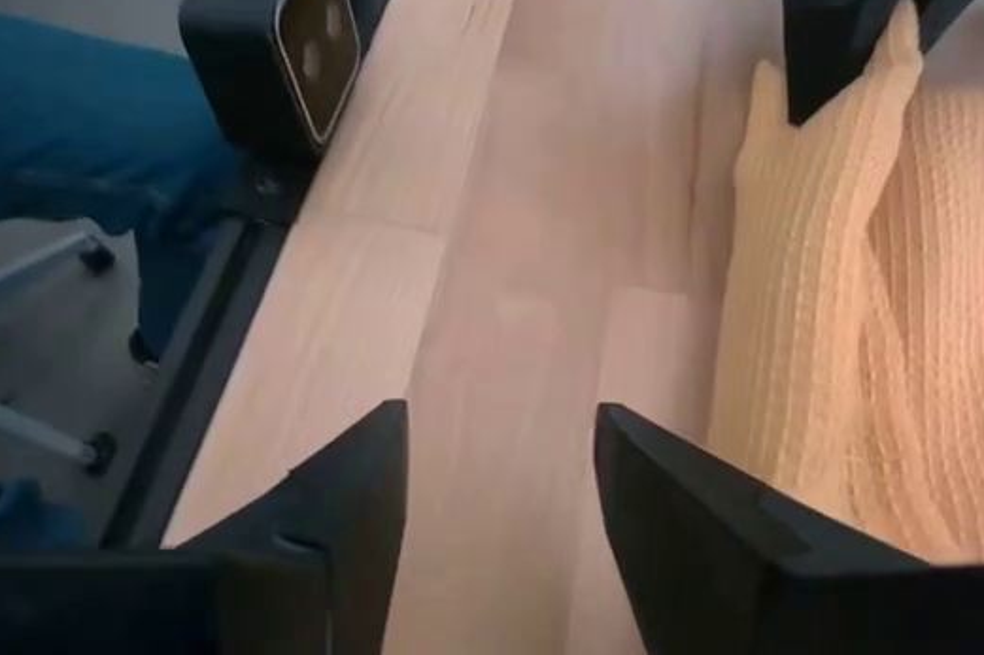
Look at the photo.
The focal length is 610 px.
How far do the fingertips need to slide left or right to match up with the cloth @ column 881, row 412?
[1] 10 centimetres to the left
[2] 10 centimetres to the right
[2] 10 centimetres to the right
How far forward must the end effector still travel before its fingertips come level with the cloth @ column 881, row 412?
[1] 2 centimetres
[2] 4 centimetres
[3] 1 centimetre
[2] 4 centimetres
